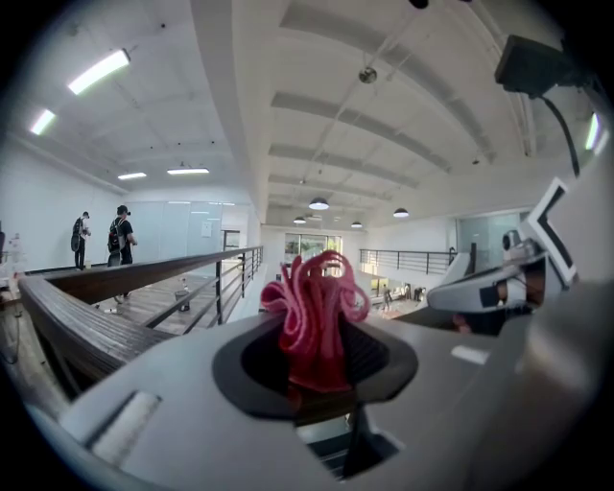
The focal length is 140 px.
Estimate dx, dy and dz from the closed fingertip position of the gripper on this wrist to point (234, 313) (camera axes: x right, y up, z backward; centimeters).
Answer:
(-98.1, -93.6, -154.5)

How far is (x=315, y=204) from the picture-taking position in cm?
359.0

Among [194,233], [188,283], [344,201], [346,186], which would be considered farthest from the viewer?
[344,201]

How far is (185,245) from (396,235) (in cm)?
815.3

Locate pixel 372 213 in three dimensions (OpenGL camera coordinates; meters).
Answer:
(3.377, 1.317, -7.130)

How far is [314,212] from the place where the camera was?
7218 mm

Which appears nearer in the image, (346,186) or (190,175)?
(190,175)

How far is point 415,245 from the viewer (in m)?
5.04

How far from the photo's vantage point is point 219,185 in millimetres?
4082

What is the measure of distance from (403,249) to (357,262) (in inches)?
102.05

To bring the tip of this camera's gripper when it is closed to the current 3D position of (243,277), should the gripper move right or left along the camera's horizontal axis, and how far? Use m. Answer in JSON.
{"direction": "left", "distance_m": 1.135}

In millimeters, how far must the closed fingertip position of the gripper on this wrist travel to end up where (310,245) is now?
7446

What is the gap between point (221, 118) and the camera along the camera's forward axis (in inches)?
34.69

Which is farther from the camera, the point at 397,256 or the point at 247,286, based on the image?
the point at 397,256

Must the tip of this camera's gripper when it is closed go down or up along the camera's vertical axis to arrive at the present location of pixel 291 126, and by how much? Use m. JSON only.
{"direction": "up", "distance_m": 2.560}

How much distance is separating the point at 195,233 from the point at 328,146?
180.37 inches

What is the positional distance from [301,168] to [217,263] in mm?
4105

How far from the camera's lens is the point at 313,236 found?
7.60 metres

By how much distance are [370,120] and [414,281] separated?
5.68m

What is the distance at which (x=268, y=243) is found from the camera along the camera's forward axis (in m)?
7.03

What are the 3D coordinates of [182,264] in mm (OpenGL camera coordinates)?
(-629, -130, -582)

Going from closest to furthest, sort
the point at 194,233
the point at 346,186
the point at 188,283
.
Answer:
the point at 188,283 < the point at 194,233 < the point at 346,186

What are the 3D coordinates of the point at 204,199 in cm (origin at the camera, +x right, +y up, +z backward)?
(-327.1, 121.8, -390.6)

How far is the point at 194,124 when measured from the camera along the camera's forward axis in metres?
2.17

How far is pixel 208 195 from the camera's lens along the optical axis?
395.2cm

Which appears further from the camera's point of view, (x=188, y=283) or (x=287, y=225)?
(x=287, y=225)

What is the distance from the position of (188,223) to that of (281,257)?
172.99 inches
